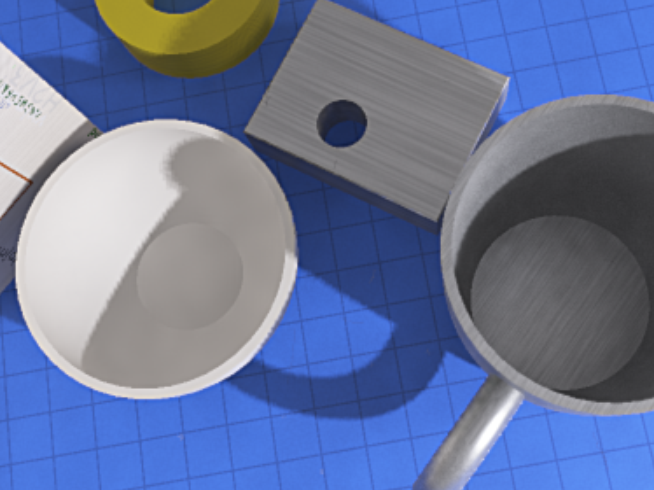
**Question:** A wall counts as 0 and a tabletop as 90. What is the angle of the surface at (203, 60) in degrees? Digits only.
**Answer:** 0

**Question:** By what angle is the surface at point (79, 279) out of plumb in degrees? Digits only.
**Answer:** 38

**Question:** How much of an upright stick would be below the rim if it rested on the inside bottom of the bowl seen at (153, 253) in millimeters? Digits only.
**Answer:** 34

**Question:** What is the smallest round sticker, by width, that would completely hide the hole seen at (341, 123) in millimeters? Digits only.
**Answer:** 16

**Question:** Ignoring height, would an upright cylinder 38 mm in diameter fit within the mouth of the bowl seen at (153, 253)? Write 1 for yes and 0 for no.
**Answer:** 1

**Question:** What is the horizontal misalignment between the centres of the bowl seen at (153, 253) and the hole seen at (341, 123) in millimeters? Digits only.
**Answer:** 69

